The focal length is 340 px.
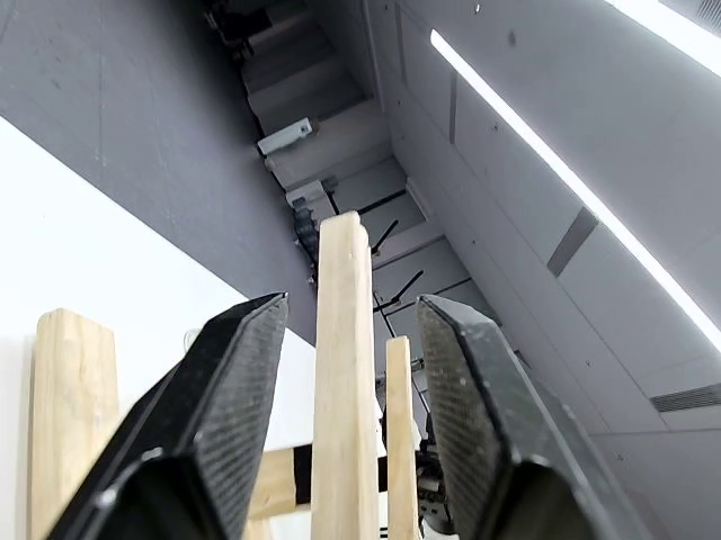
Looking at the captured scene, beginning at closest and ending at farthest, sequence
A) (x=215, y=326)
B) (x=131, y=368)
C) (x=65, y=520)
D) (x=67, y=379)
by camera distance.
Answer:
1. (x=65, y=520)
2. (x=215, y=326)
3. (x=67, y=379)
4. (x=131, y=368)

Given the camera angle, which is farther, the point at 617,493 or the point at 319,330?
the point at 319,330

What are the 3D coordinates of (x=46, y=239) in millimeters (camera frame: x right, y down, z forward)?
(-231, -36, 250)

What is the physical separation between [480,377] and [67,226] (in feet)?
1.12

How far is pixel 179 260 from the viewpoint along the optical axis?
0.42m

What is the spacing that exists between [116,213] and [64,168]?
0.185 feet

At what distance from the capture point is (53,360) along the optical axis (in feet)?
0.65

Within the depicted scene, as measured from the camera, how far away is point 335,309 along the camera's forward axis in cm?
9.5

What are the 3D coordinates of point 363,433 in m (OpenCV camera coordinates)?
(0.001, 0.035, 0.082)

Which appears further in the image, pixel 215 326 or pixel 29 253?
pixel 29 253

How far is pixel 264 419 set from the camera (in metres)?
0.09

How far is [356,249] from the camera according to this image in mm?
104

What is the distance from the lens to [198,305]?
1.367ft

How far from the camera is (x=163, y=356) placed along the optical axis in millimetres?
318

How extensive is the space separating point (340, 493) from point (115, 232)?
0.35 m

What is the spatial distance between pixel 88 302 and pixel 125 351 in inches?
1.86

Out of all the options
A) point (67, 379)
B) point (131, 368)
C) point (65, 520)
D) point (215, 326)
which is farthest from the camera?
point (131, 368)

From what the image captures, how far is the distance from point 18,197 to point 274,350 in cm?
27.6

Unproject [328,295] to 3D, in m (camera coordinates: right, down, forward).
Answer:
(-0.009, 0.002, 0.098)

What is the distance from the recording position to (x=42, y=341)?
0.20 metres

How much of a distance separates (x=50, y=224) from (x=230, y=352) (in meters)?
0.29

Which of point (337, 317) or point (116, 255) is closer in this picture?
point (337, 317)

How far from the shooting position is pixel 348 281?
9.8 cm
